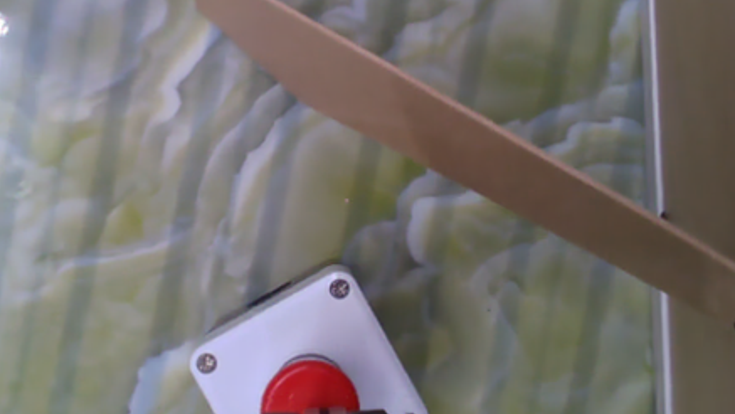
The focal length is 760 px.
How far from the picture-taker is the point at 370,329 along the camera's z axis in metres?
0.290

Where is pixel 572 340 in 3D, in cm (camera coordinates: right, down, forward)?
(9.8, 6.4, 36.6)

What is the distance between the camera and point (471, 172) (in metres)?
0.282

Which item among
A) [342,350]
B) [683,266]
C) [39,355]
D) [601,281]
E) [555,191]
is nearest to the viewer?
[683,266]

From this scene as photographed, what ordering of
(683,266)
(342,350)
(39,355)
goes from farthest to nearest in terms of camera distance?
1. (39,355)
2. (342,350)
3. (683,266)

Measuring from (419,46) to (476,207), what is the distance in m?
0.081

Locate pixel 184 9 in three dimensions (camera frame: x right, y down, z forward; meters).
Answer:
(-0.085, -0.091, 0.350)

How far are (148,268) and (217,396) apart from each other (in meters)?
0.089

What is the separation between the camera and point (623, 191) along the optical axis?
367 millimetres

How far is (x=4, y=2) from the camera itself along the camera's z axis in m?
0.343

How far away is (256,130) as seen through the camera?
35.3 cm

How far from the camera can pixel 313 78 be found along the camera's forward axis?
318mm

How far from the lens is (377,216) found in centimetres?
35.8

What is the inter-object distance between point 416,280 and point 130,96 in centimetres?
15.8

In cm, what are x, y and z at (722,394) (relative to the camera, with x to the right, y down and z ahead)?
(12.1, 6.4, 26.5)

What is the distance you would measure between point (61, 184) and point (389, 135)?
155 mm

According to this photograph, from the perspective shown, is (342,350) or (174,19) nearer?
(342,350)

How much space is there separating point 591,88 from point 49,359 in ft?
0.929

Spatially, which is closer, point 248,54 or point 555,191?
point 555,191

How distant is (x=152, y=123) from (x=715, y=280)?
0.799 feet

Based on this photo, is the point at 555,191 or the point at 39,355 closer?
the point at 555,191

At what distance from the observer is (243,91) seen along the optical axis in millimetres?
352

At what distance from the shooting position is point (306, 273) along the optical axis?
35.5 cm
